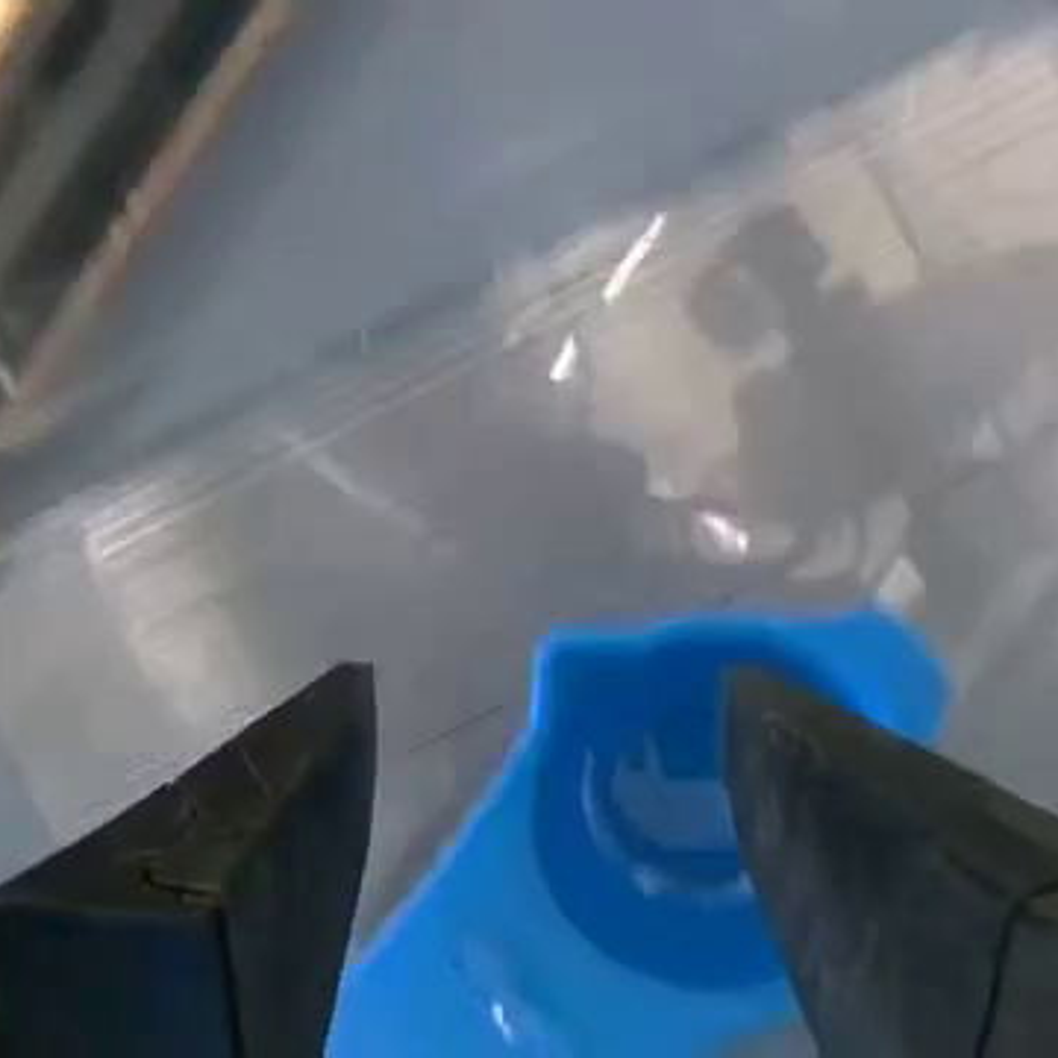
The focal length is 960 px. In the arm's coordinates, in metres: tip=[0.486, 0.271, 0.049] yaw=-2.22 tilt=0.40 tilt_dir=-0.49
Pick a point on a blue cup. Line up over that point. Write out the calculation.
Blue cup: at (692, 809)
Where the gripper would land: (547, 680)
Gap right in the image ≈ 0.019 m
Gap up in the image ≈ -0.017 m
Image right, in the arm's axes = (cos(yaw), sin(yaw)) = (cos(-2.22), sin(-2.22)) = (-0.605, -0.797)
Image up, in the arm's axes = (-sin(yaw), cos(yaw)) = (0.797, -0.605)
Move = gap right × image right + gap up × image up = 0.019 × (-0.605, -0.797) + (-0.017) × (0.797, -0.605) = (-0.025, -0.005) m
Target = tip + move = (0.486, 0.271) + (-0.025, -0.005) = (0.461, 0.266) m
Distance to move = √((-0.025)² + (-0.005)²) = 0.025 m
Lined up before the move (within 0.02 m)? 0.025 ≥ 0.02, so no
